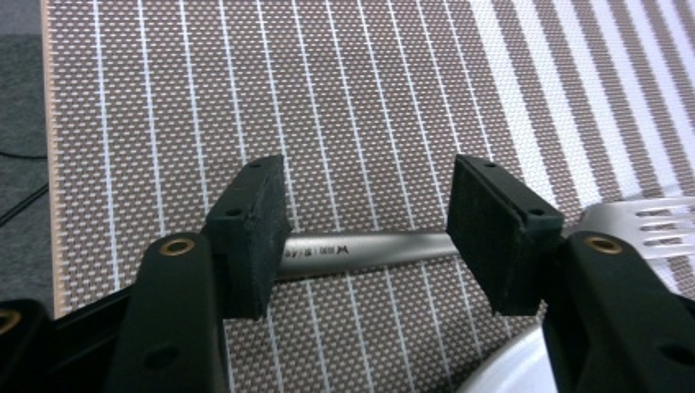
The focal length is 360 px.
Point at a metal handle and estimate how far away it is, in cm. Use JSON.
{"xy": [322, 254], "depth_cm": 10.7}
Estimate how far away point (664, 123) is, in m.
0.16
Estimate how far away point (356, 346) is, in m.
0.11
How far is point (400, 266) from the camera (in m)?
0.12
